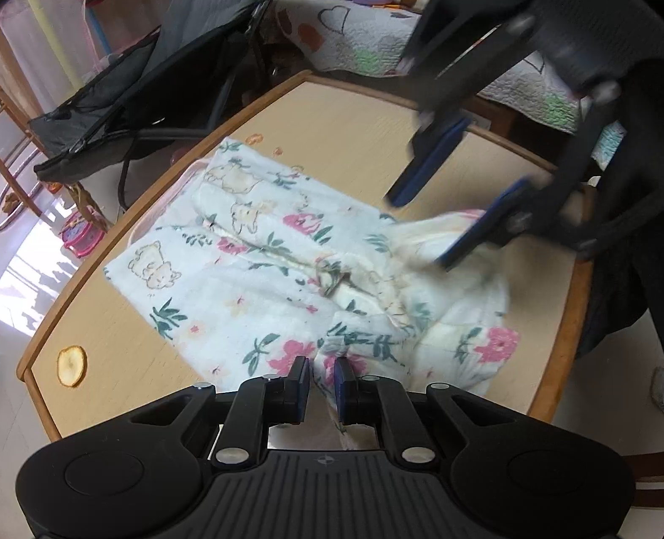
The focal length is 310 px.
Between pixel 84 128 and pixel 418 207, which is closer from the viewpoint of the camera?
pixel 418 207

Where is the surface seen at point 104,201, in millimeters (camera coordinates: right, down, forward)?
(-877, -281, 977)

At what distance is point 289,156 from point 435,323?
20.6 cm

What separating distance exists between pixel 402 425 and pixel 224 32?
0.72 meters

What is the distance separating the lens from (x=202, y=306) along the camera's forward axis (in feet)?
0.61

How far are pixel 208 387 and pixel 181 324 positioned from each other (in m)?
0.10

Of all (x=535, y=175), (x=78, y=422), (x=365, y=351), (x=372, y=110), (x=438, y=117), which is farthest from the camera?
(x=372, y=110)

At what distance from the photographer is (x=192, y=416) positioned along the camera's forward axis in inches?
2.87

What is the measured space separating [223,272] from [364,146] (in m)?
0.18

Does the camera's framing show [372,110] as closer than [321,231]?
No

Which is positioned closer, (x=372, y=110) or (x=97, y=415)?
(x=97, y=415)

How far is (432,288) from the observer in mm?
168

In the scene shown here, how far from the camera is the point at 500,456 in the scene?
0.05m

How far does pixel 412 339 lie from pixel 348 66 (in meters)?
1.00

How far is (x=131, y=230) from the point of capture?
26.2 cm

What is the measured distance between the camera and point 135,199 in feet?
3.17

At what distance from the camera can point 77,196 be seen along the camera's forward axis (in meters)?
0.61

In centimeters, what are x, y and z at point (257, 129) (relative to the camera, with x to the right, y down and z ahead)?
(-8.0, -15.5, 31.6)

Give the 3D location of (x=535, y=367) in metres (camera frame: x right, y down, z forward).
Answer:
(0.135, 0.062, 0.169)

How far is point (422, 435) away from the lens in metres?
0.07

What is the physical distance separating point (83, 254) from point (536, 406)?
122.5 centimetres

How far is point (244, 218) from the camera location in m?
0.21

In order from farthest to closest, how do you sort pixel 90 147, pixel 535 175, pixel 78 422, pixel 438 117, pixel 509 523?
1. pixel 90 147
2. pixel 535 175
3. pixel 78 422
4. pixel 438 117
5. pixel 509 523
